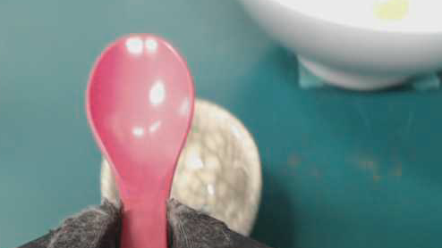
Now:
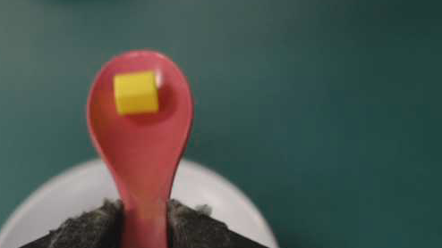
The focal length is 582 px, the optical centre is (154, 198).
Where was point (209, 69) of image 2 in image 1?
out of view
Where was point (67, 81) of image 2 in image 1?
out of view
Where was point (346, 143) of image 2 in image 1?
out of view
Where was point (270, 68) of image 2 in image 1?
out of view
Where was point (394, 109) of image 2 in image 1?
out of view
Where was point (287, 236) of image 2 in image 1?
out of view
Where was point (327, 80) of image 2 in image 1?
out of view
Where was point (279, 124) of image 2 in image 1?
out of view
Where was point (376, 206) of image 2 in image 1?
out of view
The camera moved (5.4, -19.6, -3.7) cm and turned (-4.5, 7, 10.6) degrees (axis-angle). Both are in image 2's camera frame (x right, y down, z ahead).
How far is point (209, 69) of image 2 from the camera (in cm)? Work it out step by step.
Match in image 1: out of view, so can't triangulate
Estimated depth ~ 44.6 cm
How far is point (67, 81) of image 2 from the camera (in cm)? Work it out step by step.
Match in image 1: out of view, so can't triangulate
Estimated depth ~ 44.8 cm
